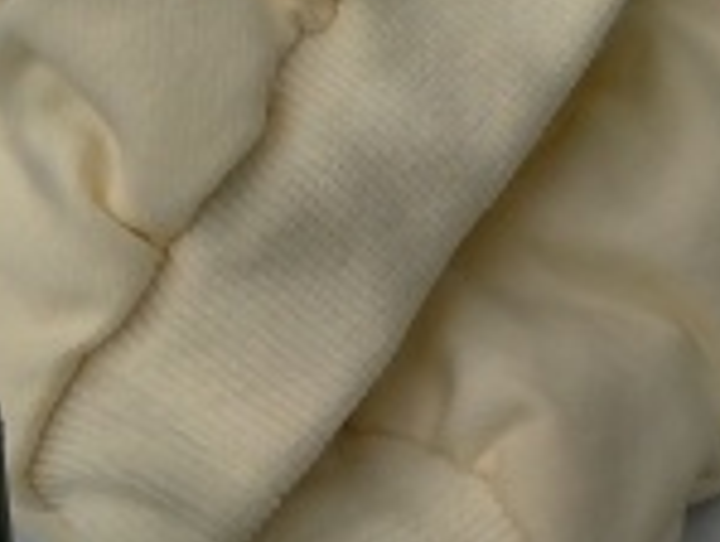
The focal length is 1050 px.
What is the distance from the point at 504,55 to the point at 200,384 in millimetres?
52

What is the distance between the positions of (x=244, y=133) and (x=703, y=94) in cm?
6.5

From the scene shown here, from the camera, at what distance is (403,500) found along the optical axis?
0.119 metres

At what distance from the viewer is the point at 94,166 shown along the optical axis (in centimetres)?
11.6

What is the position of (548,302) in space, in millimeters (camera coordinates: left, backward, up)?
(-24, -130, -4)

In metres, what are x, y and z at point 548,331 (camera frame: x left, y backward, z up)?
(-0.023, -0.126, -0.007)

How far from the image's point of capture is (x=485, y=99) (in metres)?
0.123

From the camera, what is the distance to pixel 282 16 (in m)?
0.121

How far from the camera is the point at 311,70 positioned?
120 mm

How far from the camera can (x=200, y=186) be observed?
4.48 inches

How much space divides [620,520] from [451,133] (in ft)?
0.158

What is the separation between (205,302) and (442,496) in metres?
0.035

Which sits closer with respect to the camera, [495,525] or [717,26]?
[495,525]

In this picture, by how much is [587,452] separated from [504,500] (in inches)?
0.43

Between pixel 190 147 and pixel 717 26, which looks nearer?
pixel 190 147

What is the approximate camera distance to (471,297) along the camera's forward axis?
0.129 metres

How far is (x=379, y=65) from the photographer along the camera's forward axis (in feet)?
0.397

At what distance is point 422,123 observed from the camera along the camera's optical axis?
0.396ft

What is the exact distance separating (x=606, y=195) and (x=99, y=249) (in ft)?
0.208

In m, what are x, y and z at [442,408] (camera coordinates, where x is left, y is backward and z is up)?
(-0.010, -0.124, -0.016)

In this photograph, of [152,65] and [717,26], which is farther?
[717,26]
